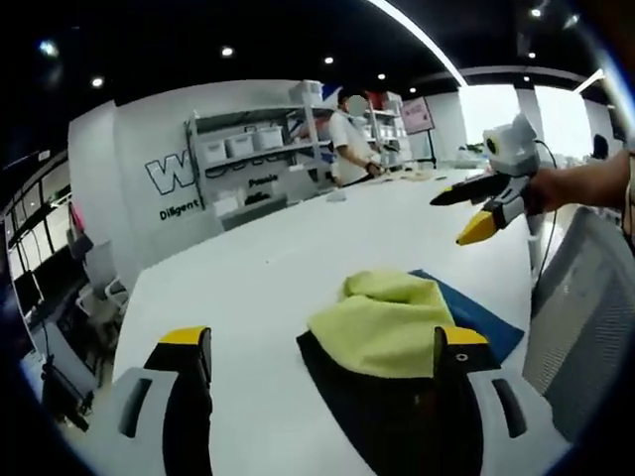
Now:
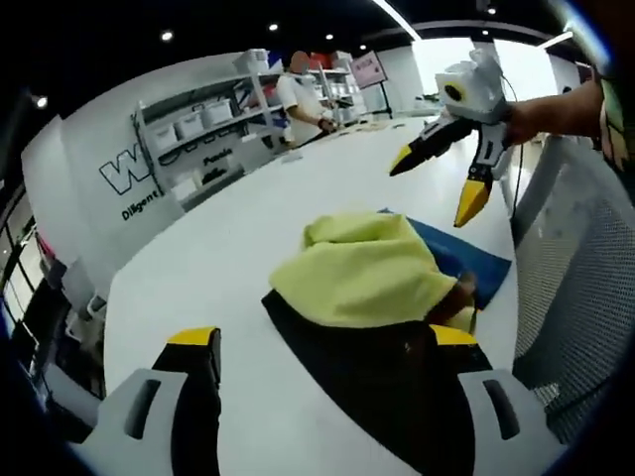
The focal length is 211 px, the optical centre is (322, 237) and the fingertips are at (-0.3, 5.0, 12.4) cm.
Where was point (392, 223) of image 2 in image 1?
[424, 289]
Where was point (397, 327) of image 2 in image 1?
[414, 380]
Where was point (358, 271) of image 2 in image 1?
[388, 329]
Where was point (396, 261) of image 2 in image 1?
[422, 325]
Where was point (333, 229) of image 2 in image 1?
[371, 285]
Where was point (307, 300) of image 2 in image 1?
[339, 347]
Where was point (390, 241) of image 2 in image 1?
[420, 306]
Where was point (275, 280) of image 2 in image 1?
[312, 322]
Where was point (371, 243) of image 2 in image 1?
[403, 306]
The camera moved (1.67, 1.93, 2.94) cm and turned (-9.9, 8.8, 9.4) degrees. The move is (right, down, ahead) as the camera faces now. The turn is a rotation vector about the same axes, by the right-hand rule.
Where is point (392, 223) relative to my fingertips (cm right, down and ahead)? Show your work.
In image 1: (424, 289)
Lens distortion: too large to triangulate
Depth by eye ≈ 23.1 cm
Right of the camera ≈ 8.0 cm
Down from the camera ≈ -1.6 cm
Offset = (right, down, depth) − fingertips = (8.0, -1.6, 23.1) − (-0.3, 5.0, 12.4) = (8.3, -6.6, 10.7) cm
Between the fingers? no
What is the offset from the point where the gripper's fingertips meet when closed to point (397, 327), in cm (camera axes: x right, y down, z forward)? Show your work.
In image 1: (414, 380)
Lens distortion: too large to triangulate
Depth by eye ≈ 17.9 cm
Right of the camera ≈ 7.2 cm
Down from the camera ≈ 8.5 cm
Offset = (right, down, depth) − fingertips = (7.2, 8.5, 17.9) − (-0.3, 5.0, 12.4) = (7.5, 3.5, 5.5) cm
Between the fingers? no
